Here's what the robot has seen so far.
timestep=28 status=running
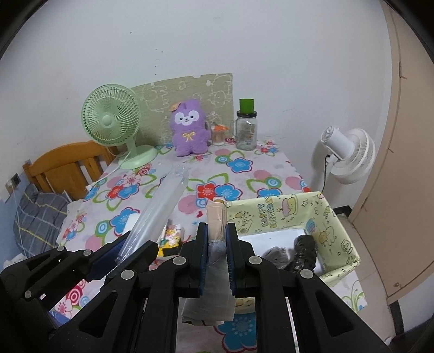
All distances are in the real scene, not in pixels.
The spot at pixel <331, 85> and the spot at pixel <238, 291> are 0.91 m apart.
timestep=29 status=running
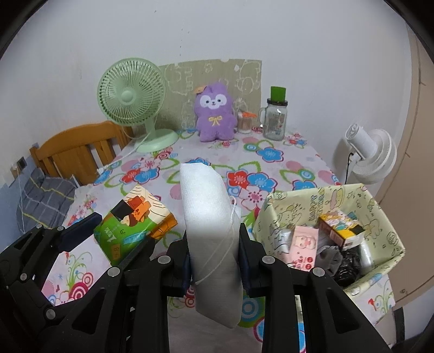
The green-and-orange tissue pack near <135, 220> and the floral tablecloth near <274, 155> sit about 0.44 m from each other.
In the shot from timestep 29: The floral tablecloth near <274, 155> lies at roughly 0.48 m from the camera.
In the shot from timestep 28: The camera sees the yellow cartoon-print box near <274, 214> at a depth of 0.28 m.
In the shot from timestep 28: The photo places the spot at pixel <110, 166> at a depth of 0.61 m.
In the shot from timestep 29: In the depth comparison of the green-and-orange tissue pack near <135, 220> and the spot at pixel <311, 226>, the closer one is the green-and-orange tissue pack near <135, 220>.
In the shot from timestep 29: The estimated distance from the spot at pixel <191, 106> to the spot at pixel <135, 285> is 0.67 m.
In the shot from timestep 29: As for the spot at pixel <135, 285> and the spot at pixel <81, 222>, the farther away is the spot at pixel <81, 222>.
